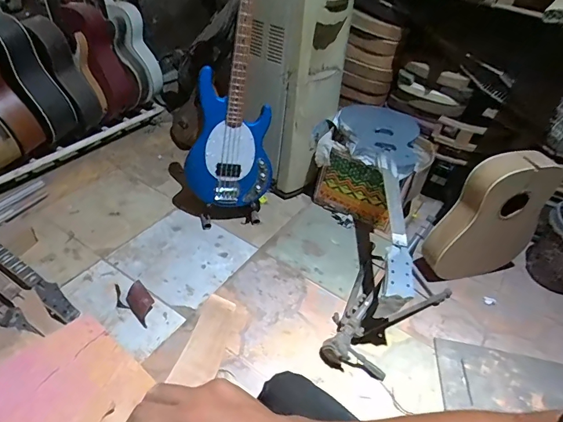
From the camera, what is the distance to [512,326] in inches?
55.06

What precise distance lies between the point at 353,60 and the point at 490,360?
1.219 metres

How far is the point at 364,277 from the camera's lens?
1.443m

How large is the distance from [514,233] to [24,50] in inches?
72.56

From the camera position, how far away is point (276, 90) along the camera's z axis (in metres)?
1.460

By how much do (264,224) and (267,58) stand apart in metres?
0.619

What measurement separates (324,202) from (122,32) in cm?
116.0

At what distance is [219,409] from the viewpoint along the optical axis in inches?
12.58

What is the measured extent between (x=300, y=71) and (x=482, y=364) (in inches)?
43.67

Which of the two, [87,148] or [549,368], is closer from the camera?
[549,368]

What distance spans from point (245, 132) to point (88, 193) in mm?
717

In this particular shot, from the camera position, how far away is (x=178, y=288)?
1.322m

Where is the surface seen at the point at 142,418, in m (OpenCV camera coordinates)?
(-0.109, 0.162, 0.310)

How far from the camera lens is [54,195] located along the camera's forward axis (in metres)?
1.554

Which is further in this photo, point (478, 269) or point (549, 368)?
point (478, 269)

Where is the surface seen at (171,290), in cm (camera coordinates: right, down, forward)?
(-36.4, 26.0, 131.5)

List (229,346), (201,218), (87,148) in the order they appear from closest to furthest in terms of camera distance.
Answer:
(229,346)
(201,218)
(87,148)

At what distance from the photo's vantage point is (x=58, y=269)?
1303mm

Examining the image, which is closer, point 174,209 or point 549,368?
point 549,368

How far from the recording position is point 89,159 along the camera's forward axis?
1.757 m

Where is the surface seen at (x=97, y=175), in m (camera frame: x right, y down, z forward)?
(-0.794, -0.152, 1.706)

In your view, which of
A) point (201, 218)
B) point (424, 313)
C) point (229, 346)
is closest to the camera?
point (229, 346)

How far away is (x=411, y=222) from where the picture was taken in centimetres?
184.3
